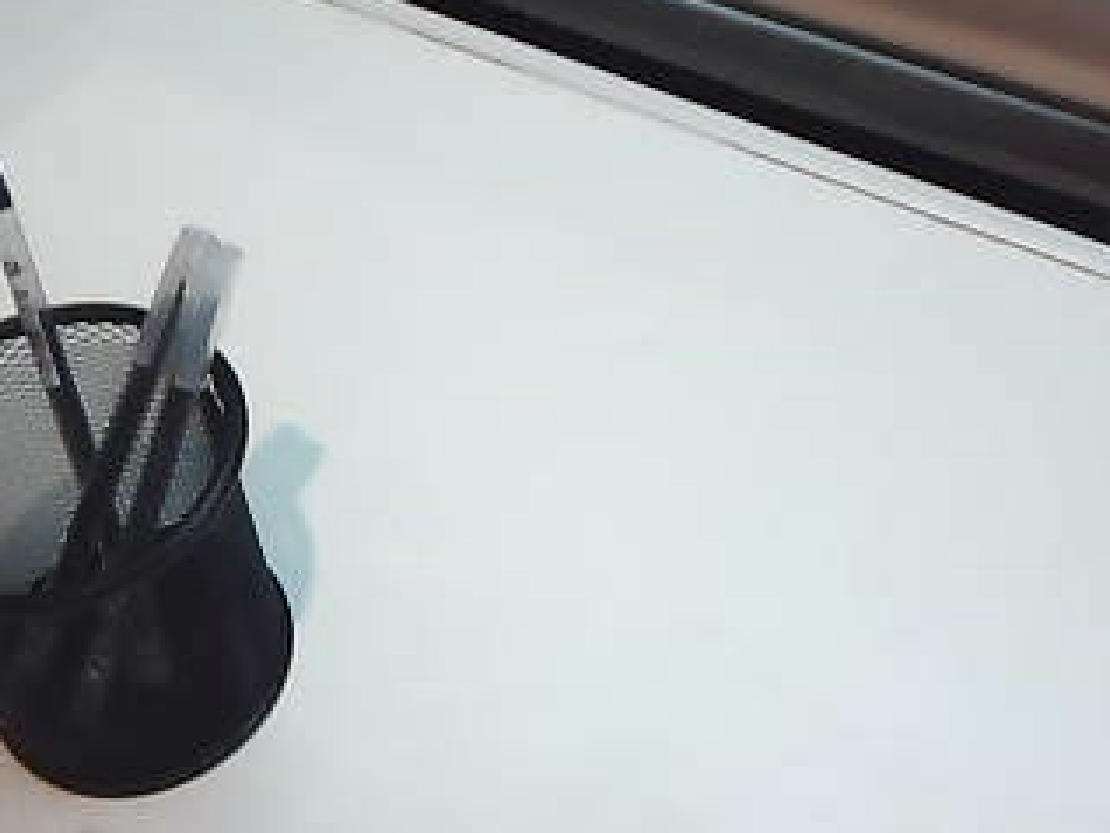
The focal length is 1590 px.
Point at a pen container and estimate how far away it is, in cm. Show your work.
Pixel: (131, 666)
Opposite edges: (22, 334), (121, 796)
Size in pixels = √((121 - 22)² + (796 - 334)²) = 472 px
Physical size ≈ 12.3 cm
Depth = focal length × physical size / size in pixels = 1590 × 12.3 / 472 = 41.4 cm
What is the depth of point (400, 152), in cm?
57.8
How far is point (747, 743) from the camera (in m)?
0.413
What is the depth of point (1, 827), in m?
0.411
